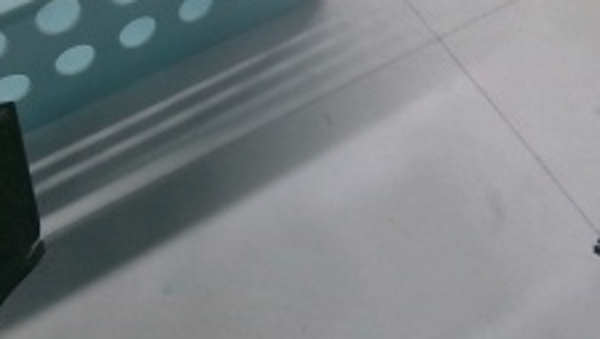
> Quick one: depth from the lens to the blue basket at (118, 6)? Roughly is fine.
Looks like 12 centimetres.
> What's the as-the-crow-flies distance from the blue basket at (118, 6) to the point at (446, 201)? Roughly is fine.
About 9 centimetres, straight-line.
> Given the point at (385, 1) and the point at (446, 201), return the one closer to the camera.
It looks like the point at (446, 201) is nearer.
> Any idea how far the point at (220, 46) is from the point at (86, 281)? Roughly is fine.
About 7 centimetres apart.
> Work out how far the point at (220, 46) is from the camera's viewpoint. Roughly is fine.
Close to 16 centimetres.
